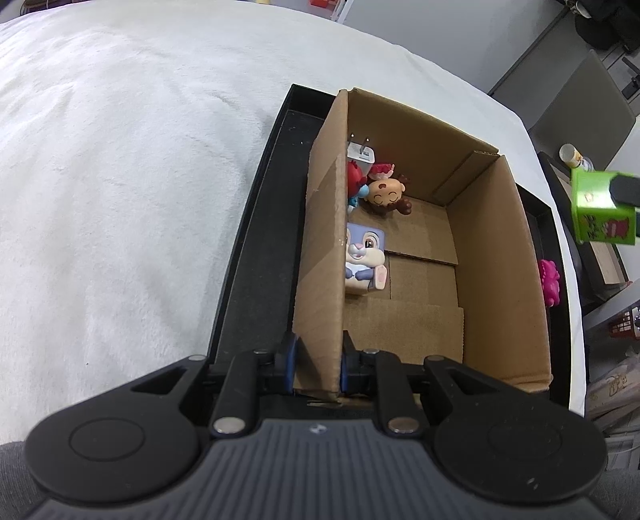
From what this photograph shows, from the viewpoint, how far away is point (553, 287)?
11.06 inches

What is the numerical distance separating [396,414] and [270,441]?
29mm

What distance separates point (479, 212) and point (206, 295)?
22.8 centimetres

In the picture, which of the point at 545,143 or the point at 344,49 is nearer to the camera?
the point at 344,49

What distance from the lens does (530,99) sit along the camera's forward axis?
3.133ft

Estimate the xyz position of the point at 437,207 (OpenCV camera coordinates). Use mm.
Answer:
(120, -60, 275)

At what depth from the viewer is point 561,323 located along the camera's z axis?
0.936ft

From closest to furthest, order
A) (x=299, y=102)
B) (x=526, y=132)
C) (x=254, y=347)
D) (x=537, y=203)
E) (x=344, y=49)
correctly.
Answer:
(x=254, y=347) < (x=299, y=102) < (x=537, y=203) < (x=344, y=49) < (x=526, y=132)

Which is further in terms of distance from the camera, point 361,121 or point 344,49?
point 344,49

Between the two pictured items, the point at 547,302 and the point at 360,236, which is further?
the point at 547,302

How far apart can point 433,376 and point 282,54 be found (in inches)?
16.70

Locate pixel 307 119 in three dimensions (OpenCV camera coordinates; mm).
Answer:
(-9, -154, 283)

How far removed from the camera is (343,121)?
15.7cm

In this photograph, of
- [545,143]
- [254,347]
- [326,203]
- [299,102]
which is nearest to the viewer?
[326,203]

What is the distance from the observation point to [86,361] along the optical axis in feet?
0.48

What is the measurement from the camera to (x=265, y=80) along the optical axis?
0.30m

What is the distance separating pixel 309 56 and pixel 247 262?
336 mm

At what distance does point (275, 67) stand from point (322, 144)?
0.22 metres

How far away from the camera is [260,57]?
31.9cm

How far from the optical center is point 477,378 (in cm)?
7.3

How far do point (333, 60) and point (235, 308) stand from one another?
0.39 m

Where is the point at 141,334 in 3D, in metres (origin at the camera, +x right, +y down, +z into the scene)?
(-0.114, 0.043, 0.167)

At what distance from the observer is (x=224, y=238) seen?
0.21 m
